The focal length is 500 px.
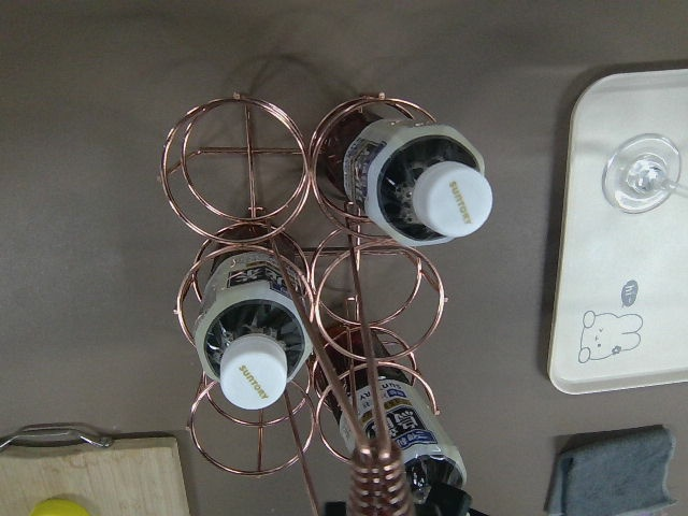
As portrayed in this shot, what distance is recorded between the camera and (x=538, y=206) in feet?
1.439

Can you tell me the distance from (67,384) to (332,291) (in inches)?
10.27

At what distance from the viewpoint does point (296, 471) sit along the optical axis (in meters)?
0.522

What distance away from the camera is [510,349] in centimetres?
49.2

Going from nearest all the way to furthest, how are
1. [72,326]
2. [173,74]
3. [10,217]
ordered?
[173,74] < [10,217] < [72,326]

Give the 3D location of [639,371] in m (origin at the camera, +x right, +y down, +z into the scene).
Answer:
(0.304, 0.114, 0.515)

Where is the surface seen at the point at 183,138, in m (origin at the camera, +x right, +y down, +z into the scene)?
(-0.125, -0.095, 0.389)

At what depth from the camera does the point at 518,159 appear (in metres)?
0.421

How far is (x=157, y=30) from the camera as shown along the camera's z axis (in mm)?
361

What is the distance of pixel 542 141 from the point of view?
1.367 feet

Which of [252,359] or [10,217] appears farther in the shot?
[10,217]

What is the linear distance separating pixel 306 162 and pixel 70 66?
0.185 m

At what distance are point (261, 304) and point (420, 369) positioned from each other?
0.849 feet

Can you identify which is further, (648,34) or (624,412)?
(624,412)

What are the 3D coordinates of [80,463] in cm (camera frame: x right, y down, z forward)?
(-25.2, 19.3, 47.4)

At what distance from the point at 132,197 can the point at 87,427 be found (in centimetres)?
23.6

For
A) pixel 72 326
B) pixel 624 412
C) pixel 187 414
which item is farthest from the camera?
pixel 624 412

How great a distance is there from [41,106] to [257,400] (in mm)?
290

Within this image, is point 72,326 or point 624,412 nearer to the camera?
point 72,326

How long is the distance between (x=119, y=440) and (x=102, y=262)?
184mm

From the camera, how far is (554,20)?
15.05 inches

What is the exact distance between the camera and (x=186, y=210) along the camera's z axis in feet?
1.350

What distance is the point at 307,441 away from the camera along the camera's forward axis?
50.2cm
